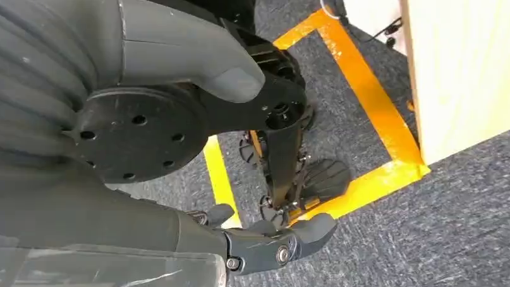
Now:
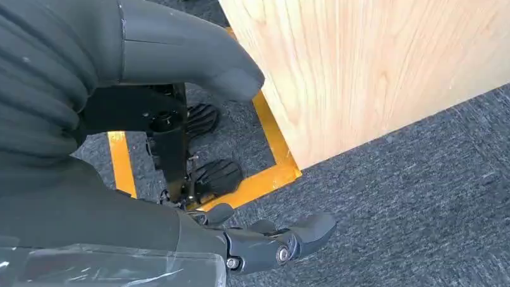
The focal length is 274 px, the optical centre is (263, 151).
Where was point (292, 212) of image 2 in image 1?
[422, 217]
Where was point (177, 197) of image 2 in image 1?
[279, 203]
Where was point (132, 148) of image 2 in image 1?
[225, 153]
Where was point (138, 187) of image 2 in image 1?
[236, 194]
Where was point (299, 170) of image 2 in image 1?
[426, 166]
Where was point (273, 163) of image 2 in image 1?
[388, 159]
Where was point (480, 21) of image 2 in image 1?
out of view
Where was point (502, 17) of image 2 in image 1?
out of view
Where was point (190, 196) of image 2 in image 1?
[294, 202]
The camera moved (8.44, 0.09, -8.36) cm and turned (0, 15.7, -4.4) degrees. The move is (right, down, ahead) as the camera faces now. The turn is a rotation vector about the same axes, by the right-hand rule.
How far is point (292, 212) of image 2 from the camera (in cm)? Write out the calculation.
Match in image 1: (422, 217)
Lens distortion: small
Without the rotation = (422, 217) rotated by (0, -15.7, 4.4) degrees = (329, 218)
Shift in x = 329 − 292 = 37 px
Pixels from centre = 329 − 263 = 66 px
Depth = (focal length × move right − pixels from centre × move ahead) / shift = (274 × 8.44 − 66 × (-8.36)) / 37 = (2312.56 − (-551.76)) / 37 = 2864.32 / 37 = 77.4 cm
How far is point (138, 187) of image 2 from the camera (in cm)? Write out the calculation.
Match in image 1: (236, 194)
Lens distortion: small
Without the rotation = (236, 194) rotated by (0, -15.7, 4.4) degrees = (153, 192)
Shift in x = 153 − 138 = 15 px
Pixels from centre = 153 − 263 = -110 px
Depth = (focal length × move right − pixels from centre × move ahead) / shift = (274 × 8.44 − (-110) × (-8.36)) / 15 = (2312.56 − 919.6) / 15 = 1392.96 / 15 = 92.9 cm
